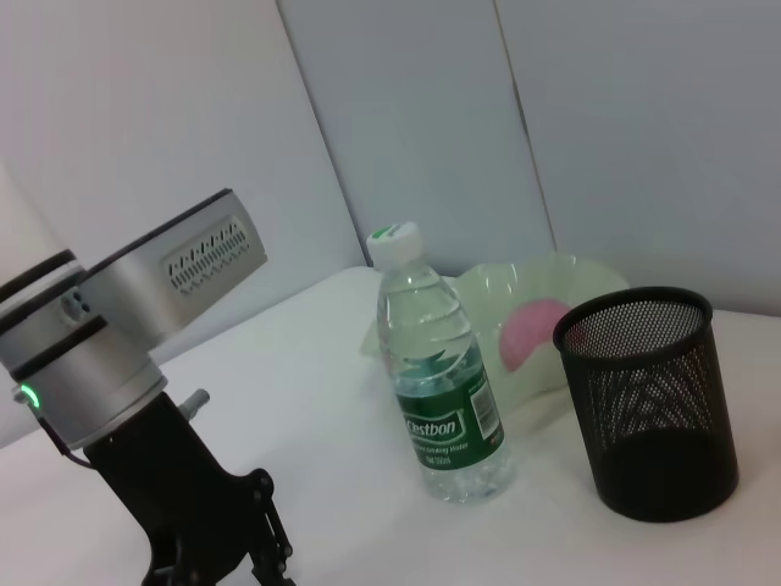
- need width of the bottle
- 5.7 centimetres
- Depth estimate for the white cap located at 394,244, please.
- 41.9 centimetres
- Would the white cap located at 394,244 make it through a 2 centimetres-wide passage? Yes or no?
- No
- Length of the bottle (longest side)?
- 18.0 centimetres
